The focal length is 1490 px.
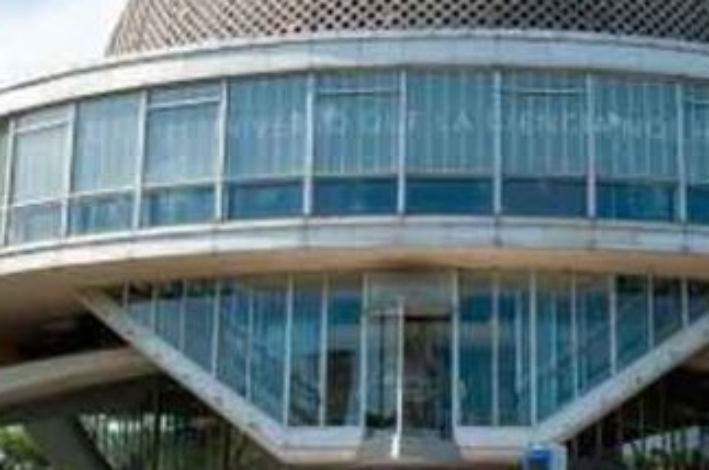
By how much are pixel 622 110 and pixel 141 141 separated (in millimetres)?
6930

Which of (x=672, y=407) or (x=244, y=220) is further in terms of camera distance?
(x=672, y=407)

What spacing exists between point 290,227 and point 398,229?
4.86 ft

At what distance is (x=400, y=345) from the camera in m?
20.7

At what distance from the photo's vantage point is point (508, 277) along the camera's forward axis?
69.0 feet

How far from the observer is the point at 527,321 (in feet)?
68.2

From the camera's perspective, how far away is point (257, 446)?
22997 millimetres

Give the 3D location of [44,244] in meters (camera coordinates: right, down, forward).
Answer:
(-4.50, 0.15, 22.08)

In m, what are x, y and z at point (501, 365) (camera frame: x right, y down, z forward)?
(2.03, 1.81, 20.47)

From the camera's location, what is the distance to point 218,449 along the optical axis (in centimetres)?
2471

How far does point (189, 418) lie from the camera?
25.6 m

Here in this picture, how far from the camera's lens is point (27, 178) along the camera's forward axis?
23.0 m

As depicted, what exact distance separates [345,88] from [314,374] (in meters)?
4.01

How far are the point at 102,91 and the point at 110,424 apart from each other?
7.43 metres

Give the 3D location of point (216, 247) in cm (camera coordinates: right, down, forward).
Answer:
(-188, 17, 2058)

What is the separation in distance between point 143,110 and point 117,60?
39.7 inches

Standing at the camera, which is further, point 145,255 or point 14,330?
point 14,330

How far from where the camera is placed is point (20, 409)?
26.8m

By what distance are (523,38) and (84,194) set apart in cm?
678

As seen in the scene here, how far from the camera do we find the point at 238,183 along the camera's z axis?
2092 cm
